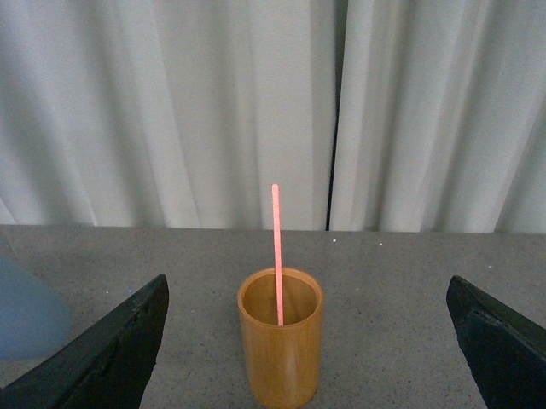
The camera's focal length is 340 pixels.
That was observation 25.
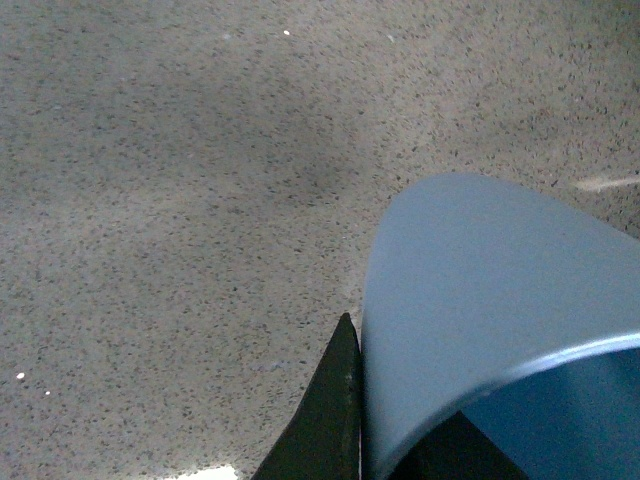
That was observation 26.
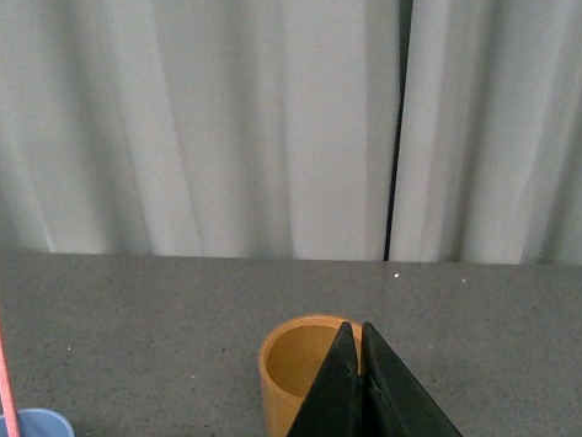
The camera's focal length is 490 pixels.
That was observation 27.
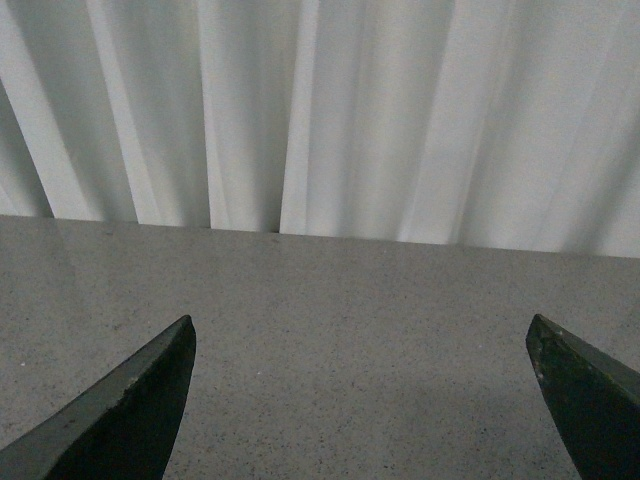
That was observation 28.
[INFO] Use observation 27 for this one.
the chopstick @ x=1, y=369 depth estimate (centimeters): 30.0
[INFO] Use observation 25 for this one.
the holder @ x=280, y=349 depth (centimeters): 30.0
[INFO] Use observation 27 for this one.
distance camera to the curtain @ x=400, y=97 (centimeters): 55.5
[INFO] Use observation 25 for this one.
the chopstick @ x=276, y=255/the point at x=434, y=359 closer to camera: chopstick @ x=276, y=255
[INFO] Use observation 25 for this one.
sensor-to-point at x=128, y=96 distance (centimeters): 56.8
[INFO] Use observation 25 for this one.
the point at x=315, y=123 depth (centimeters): 53.1
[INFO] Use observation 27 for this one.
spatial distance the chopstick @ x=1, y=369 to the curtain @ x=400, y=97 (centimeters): 45.7
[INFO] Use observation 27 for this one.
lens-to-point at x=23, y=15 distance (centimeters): 53.0
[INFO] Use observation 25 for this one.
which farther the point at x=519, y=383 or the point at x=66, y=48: point at x=66, y=48
